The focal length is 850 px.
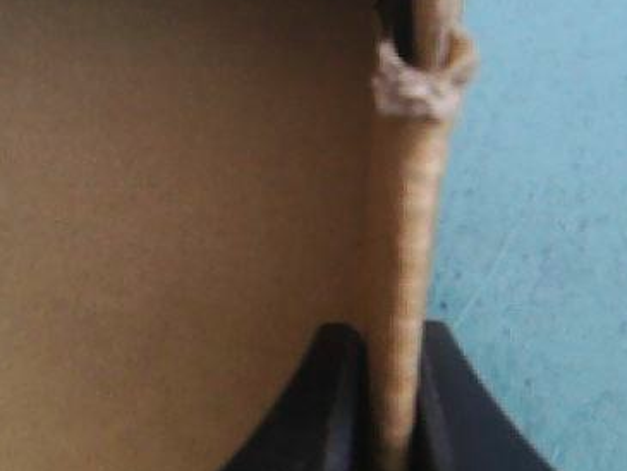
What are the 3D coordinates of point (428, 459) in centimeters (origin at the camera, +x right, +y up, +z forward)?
(1.2, -2.3, 8.9)

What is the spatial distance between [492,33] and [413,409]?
0.167m

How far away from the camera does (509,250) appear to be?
235 mm

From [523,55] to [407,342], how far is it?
0.516 feet

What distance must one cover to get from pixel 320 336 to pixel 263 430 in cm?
2.5

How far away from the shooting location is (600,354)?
0.759 ft

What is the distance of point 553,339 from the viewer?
232mm

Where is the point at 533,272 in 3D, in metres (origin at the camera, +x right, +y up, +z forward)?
(0.061, -0.010, 0.234)

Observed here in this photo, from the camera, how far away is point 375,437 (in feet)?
0.345

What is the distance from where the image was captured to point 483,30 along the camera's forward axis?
9.48 inches

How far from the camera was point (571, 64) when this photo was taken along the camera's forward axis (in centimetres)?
23.9

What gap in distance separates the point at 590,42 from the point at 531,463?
183mm

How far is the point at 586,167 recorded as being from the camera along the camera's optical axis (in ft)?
0.775

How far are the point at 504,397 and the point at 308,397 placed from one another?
145 mm

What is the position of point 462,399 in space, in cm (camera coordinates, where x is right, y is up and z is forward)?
(1.7, -1.9, 9.7)

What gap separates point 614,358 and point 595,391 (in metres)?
0.010

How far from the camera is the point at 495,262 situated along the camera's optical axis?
0.770ft

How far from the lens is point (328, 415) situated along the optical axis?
0.094m
